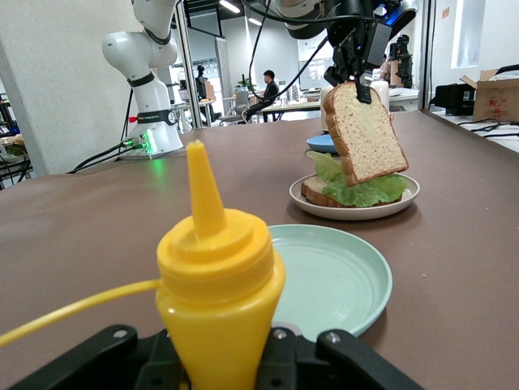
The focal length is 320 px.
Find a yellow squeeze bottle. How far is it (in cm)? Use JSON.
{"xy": [222, 270], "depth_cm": 8.5}
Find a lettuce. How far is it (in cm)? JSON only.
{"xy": [384, 188], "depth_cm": 44.8}
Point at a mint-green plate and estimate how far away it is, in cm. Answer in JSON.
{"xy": [339, 280], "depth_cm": 30.5}
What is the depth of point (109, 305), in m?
0.315
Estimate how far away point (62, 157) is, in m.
1.131
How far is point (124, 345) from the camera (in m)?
0.101
